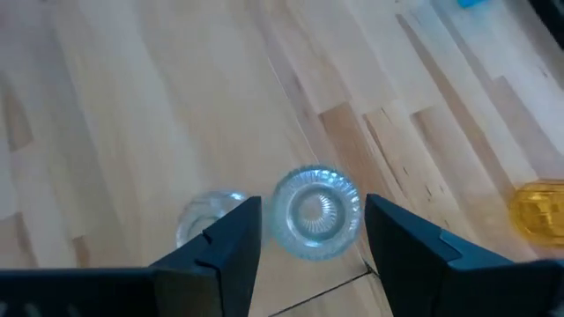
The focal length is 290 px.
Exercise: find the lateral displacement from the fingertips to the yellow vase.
22.9 centimeters right

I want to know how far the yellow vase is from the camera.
27.3 centimeters

